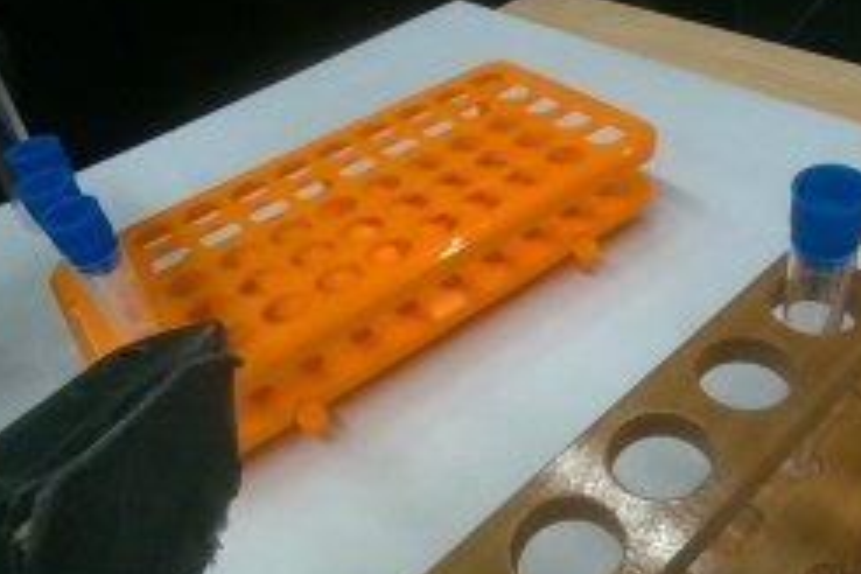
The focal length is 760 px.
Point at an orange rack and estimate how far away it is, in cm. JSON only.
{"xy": [376, 232], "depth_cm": 31.5}
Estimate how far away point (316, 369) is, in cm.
28.8
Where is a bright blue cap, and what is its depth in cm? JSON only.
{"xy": [834, 190], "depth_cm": 16.2}
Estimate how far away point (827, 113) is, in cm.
45.1
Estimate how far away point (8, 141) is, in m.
0.248
